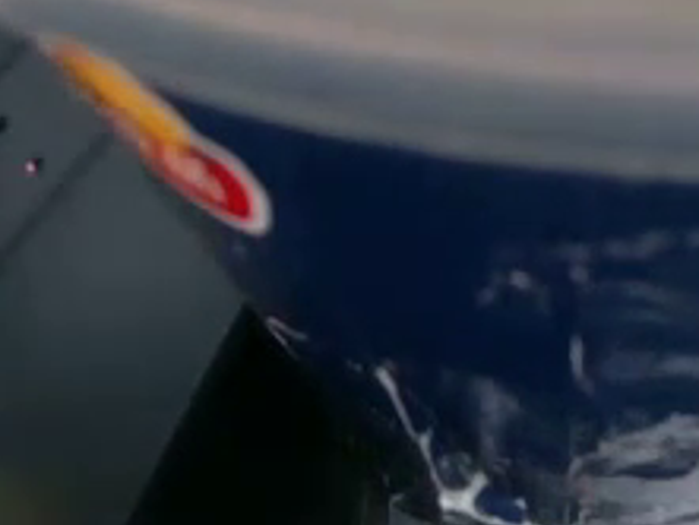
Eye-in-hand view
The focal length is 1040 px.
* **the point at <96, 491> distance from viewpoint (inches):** 12
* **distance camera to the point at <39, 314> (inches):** 13
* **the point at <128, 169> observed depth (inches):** 13
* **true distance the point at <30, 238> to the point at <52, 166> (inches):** 1
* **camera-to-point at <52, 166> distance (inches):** 13
